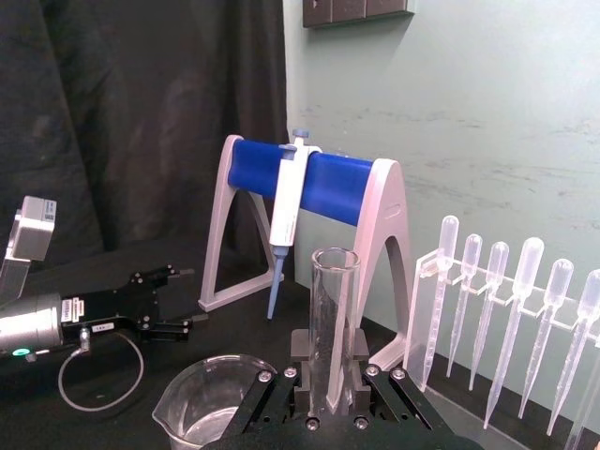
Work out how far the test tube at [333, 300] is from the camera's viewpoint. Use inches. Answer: 5.2 in
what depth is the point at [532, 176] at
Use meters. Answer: 0.632 m
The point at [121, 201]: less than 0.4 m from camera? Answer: no
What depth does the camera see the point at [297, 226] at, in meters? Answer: 1.095 m
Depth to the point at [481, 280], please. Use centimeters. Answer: 33.2 cm
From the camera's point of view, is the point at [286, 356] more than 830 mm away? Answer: no
